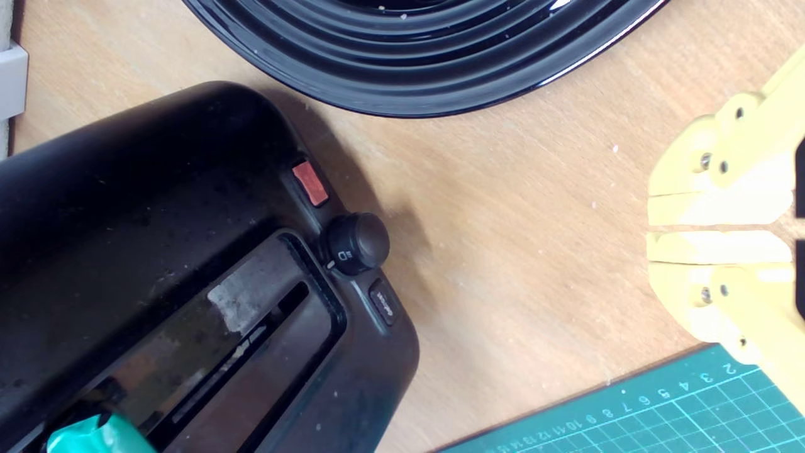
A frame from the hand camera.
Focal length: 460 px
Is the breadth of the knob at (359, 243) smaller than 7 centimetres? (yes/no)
yes
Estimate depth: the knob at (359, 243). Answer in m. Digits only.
0.258
